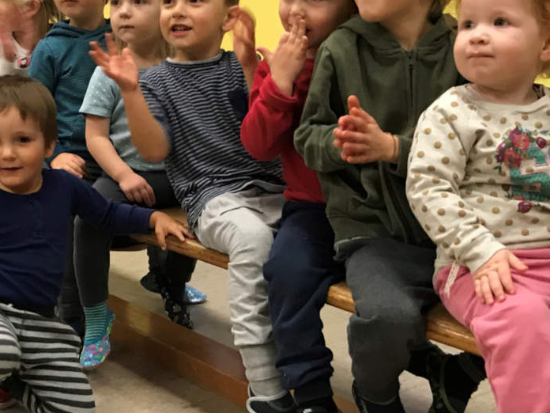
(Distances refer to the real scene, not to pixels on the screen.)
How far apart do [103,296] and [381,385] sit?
3.61ft

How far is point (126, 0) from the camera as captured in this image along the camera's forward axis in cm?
272

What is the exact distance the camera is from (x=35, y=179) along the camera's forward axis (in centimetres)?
247

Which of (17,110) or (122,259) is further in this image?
(122,259)

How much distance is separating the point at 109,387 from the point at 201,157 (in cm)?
68

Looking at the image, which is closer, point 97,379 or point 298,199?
point 298,199

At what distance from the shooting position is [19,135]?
2.39 metres

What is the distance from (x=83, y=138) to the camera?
117 inches

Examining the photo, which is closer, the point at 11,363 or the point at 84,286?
the point at 11,363

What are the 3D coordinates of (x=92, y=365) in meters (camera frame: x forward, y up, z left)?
(2.75, -0.44, 0.51)

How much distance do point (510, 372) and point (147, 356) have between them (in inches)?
56.9

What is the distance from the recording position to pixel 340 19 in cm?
220

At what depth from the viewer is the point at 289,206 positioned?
7.47 feet

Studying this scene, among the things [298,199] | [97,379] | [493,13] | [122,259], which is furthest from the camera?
[122,259]

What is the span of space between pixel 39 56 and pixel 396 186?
4.65 feet

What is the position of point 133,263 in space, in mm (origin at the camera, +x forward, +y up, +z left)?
(3849, -221, 555)

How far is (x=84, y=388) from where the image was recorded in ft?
7.86

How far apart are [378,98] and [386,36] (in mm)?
129

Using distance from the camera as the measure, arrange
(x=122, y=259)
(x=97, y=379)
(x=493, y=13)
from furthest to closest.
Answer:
(x=122, y=259), (x=97, y=379), (x=493, y=13)

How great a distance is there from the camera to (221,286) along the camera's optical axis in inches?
139

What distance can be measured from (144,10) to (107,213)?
0.60m

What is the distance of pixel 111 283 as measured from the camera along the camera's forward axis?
3.59m

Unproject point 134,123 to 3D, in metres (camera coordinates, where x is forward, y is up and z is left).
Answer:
(2.42, 0.20, 0.35)
